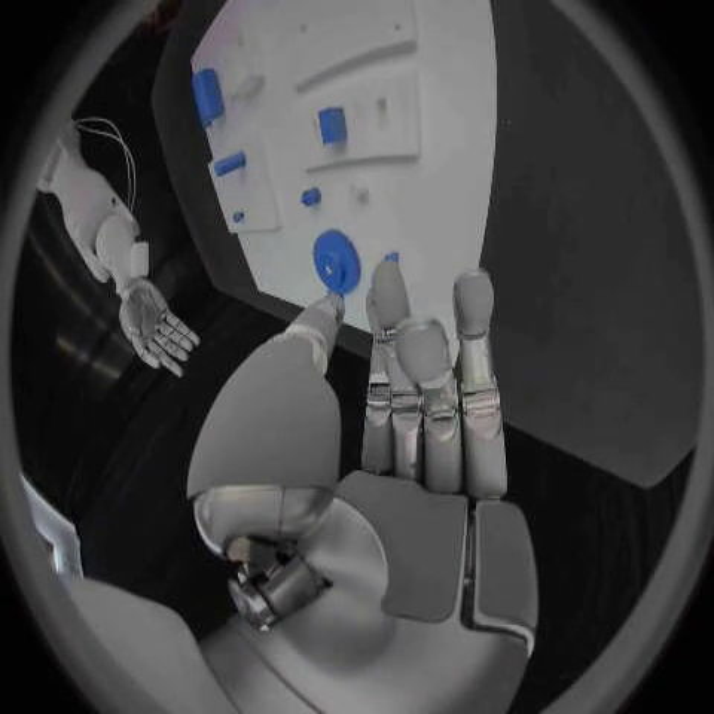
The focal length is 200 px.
<question>distance from the point at [336, 264] to point [259, 182] (mm)? No need to be exact. Write numbers in words.</question>
<answer>One hundred thirty-seven millimetres.</answer>
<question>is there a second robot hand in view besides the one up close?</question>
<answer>Yes, off to the left.</answer>
<question>Point [455, 267] from point [356, 293], distance (mm)? No need to be exact. Write numbers in words.</question>
<answer>One hundred nineteen millimetres.</answer>
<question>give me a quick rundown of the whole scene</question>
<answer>A grey robot hand reaches from the bottom of the frame toward a white board holding a round blue disc and several smaller blue parts. A second, white robot arm with an open hand is on the left, with thin white cable near it. The board sits on a dark grey surface, and the view has a dark circular border.</answer>
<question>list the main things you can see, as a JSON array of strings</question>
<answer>["grey robot hand in the foreground", "white robot arm and hand", "white board", "round blue disc", "blue blocks and pegs", "dark grey surface", "thin white cable"]</answer>
<question>How much distance separates the camera from the point at [336, 264] (mm)? No need to be exact. Write numbers in words.</question>
<answer>One hundred ninety-seven millimetres.</answer>
